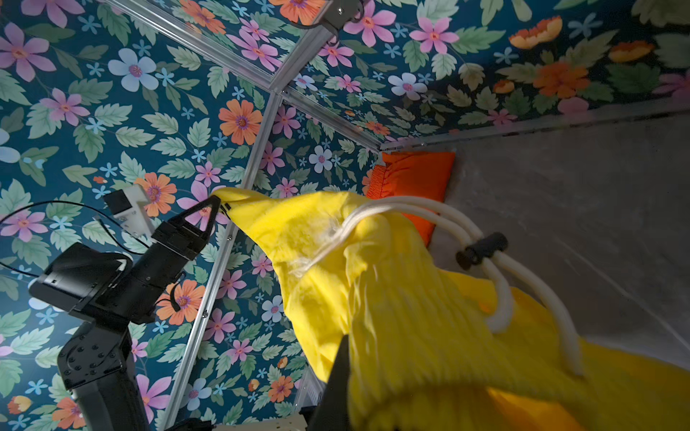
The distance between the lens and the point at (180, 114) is 62.4 centimeters.
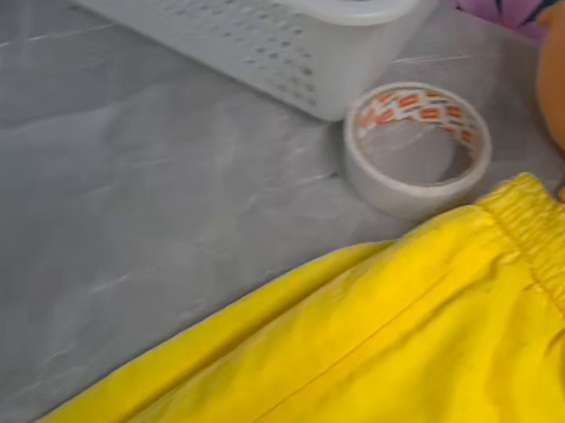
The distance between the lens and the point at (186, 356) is 26.8 centimeters.
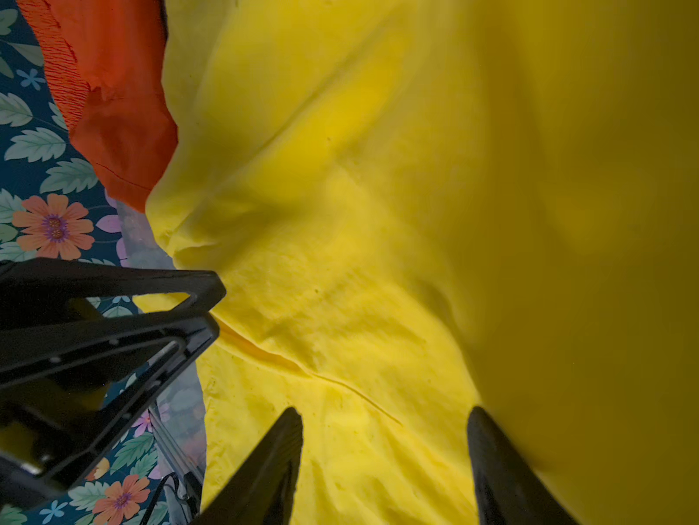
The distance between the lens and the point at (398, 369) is 12.4 centimeters.
